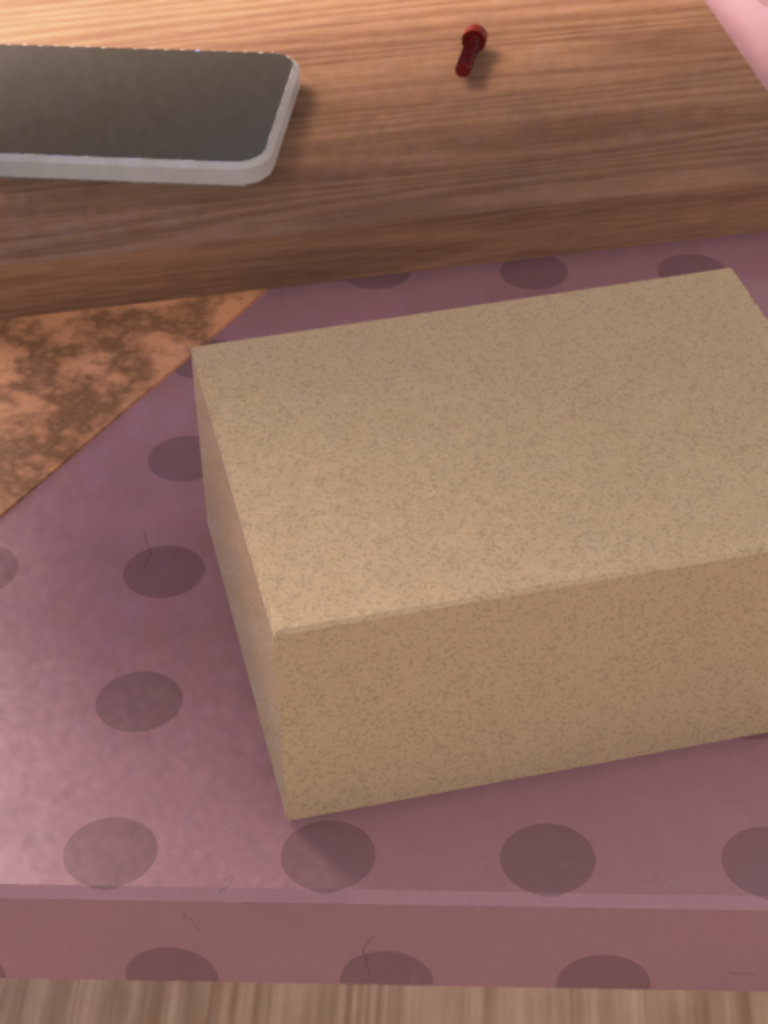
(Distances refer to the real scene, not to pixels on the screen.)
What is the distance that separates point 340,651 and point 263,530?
0.03 meters

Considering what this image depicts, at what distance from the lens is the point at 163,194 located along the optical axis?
0.61 m

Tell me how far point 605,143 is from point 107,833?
0.932 feet

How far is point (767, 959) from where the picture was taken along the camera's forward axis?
0.43 metres

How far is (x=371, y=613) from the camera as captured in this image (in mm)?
413

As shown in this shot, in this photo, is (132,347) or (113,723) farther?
(132,347)

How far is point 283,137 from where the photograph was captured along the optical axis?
2.086ft

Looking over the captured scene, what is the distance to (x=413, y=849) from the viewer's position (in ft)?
1.43

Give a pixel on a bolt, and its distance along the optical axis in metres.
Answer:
[470,48], 0.666 metres

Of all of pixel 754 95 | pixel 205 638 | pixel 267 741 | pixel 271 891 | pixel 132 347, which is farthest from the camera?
pixel 754 95

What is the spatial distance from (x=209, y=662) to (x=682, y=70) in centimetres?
28.3

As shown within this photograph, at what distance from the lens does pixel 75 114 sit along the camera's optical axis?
0.63 m

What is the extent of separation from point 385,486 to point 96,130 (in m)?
0.23

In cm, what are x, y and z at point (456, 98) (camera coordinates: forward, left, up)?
(65.3, -2.2, 12.7)

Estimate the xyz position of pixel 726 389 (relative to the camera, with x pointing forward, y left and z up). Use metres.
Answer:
(0.469, -0.075, 0.027)

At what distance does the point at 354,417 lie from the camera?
464 mm

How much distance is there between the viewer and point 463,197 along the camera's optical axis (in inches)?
23.84

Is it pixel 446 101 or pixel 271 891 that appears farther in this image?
pixel 446 101
